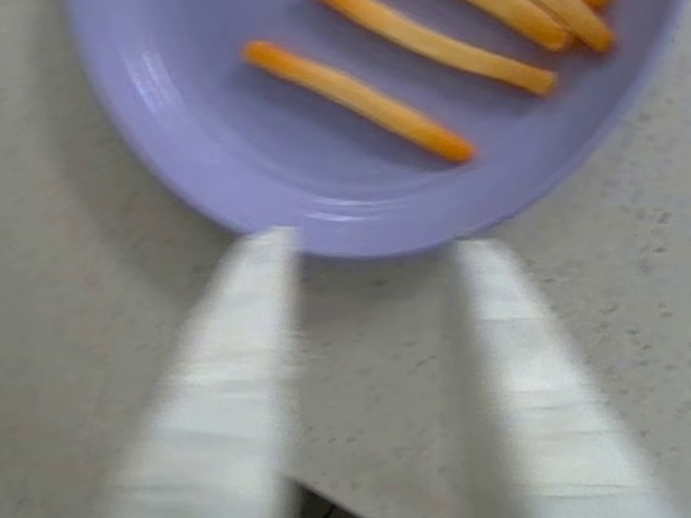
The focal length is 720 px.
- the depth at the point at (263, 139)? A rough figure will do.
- ~26 cm
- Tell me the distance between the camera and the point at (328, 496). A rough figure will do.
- ~30 cm
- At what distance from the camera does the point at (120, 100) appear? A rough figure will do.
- ~25 cm
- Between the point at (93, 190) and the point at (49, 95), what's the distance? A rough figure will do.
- ~4 cm
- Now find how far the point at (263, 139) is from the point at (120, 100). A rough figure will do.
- ~5 cm
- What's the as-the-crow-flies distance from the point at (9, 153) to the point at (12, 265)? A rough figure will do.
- ~5 cm
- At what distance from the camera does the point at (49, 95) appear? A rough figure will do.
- ~28 cm
